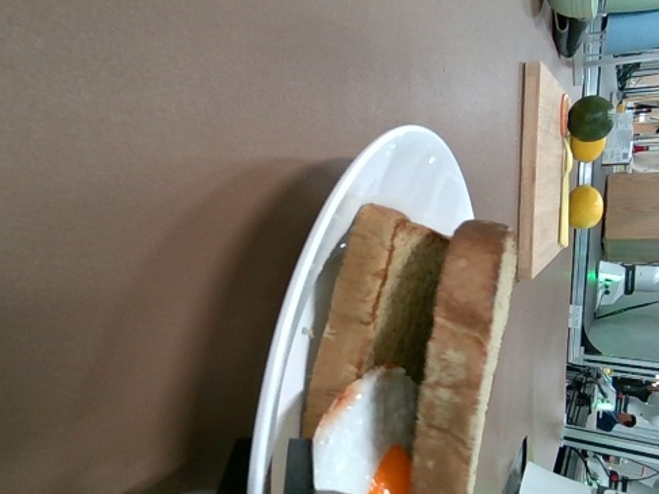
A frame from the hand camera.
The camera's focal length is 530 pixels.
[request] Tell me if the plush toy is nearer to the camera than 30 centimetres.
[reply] The camera can't see the plush toy from here.
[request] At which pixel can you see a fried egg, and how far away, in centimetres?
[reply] 372,450, 18 centimetres
